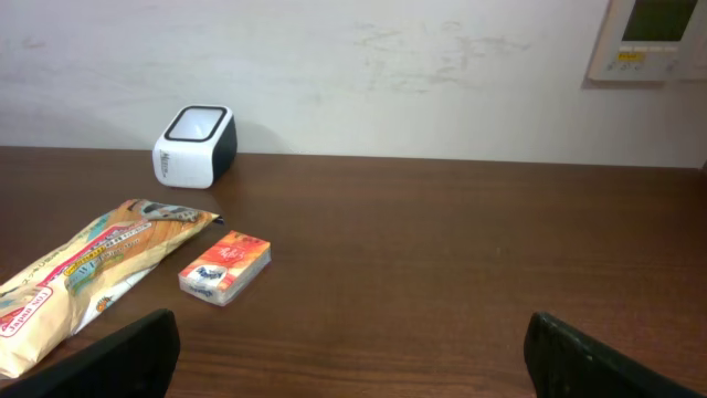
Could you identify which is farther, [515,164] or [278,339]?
[515,164]

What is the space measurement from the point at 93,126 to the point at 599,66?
855 mm

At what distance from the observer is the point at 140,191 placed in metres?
0.510

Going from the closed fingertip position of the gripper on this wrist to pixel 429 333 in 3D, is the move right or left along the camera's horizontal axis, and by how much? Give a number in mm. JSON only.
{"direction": "right", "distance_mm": 67}

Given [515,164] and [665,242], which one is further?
[515,164]

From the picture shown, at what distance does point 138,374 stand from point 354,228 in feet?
1.197

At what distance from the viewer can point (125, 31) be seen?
557 millimetres

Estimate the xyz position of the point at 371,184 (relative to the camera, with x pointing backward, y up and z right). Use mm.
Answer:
(-542, 20, 32)

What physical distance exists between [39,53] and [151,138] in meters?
0.207

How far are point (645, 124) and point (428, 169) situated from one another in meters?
0.373

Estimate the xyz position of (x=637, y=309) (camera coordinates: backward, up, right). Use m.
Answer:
(-0.331, -0.104, 0.268)

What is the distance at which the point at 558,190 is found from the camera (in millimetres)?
535

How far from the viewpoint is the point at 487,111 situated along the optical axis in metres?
0.593

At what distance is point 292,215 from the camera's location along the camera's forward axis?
0.463 m

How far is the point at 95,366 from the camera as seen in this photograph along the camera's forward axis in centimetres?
6.5

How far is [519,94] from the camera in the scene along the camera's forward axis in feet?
1.895

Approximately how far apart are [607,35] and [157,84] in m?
0.710

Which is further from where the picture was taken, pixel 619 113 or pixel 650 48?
pixel 619 113

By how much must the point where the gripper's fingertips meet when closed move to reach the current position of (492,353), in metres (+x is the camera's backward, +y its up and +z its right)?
(-0.192, -0.090, 0.114)

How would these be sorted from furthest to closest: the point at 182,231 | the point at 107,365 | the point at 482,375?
the point at 182,231
the point at 482,375
the point at 107,365

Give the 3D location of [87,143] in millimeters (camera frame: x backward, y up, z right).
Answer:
(-653, 100, -483)

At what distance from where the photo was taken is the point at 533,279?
36.5cm

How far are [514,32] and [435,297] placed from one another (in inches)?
16.86

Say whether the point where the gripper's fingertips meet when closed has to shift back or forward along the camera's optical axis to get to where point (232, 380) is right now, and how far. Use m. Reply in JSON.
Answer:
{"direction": "forward", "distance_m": 0.168}

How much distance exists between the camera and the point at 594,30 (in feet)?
1.736

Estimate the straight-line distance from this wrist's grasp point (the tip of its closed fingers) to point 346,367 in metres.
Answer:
0.204

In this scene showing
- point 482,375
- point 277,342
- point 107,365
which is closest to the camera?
point 107,365
